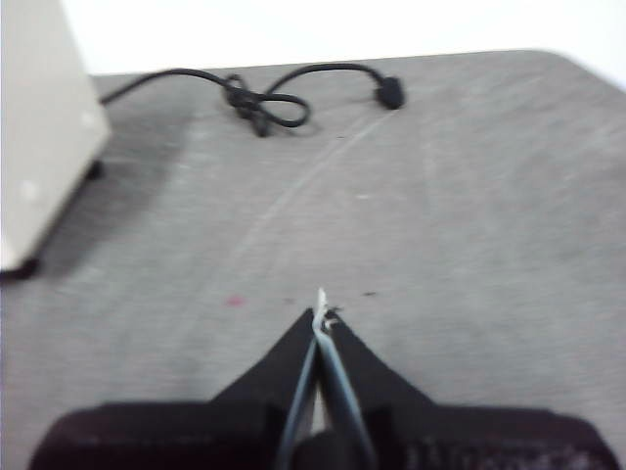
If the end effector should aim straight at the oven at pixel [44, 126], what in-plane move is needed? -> left by 20.1 centimetres and up by 2.8 centimetres
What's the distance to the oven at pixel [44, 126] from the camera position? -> roughly 32.2 centimetres
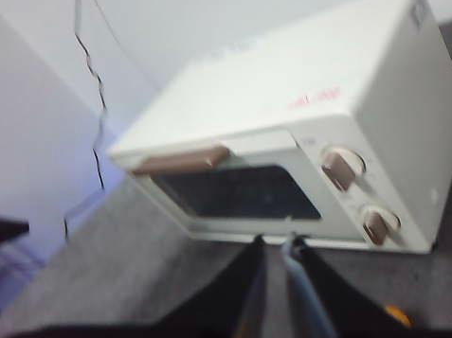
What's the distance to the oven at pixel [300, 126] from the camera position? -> roughly 33.9 centimetres
